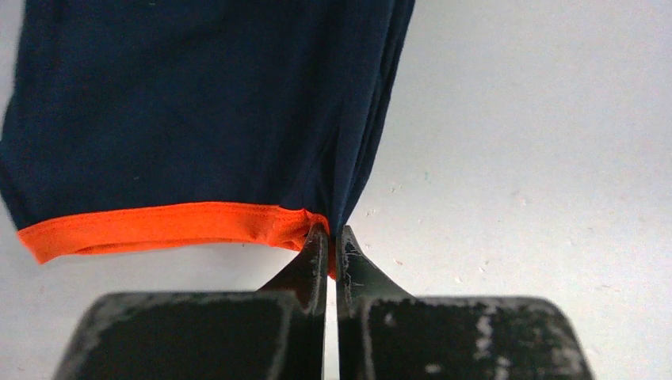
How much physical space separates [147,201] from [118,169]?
0.072ft

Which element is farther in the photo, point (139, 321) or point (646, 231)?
point (646, 231)

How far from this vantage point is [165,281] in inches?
7.66

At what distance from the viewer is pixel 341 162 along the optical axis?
167 millimetres

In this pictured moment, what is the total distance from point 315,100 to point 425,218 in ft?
0.272

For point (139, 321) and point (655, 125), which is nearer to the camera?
point (139, 321)

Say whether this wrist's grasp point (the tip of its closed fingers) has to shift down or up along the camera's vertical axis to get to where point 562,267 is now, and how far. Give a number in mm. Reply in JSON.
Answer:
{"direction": "down", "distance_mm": 22}

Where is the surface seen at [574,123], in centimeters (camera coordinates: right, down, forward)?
(11.8, -3.4, 16.8)

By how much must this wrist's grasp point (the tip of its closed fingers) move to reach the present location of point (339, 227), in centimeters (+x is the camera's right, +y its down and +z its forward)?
(0.2, -0.4, -1.0)

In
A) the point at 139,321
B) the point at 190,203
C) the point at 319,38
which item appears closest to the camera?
the point at 139,321

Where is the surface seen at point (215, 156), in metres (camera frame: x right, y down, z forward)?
(-0.064, -0.018, 0.177)

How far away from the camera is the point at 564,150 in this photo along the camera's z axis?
171mm

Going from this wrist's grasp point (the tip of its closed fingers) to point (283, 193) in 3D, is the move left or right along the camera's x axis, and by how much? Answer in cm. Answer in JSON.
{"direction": "left", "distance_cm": 2.6}

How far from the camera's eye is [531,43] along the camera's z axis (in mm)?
163

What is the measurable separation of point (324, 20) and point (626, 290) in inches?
8.29

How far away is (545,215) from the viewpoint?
0.177 metres

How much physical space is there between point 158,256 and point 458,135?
0.176 metres

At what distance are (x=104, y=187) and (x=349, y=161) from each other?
5.25 inches

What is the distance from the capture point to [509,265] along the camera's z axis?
18.2cm

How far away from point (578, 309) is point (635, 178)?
0.245ft

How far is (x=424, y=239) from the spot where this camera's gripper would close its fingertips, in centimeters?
5.8

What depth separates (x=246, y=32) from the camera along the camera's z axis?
0.542 feet

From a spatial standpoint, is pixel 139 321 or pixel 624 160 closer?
pixel 139 321

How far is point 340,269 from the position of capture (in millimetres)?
97

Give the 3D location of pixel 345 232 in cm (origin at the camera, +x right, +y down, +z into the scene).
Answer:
(0.3, 1.6, 13.1)

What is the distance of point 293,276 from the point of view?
3.51 inches

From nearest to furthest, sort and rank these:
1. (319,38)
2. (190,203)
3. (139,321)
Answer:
(139,321), (319,38), (190,203)
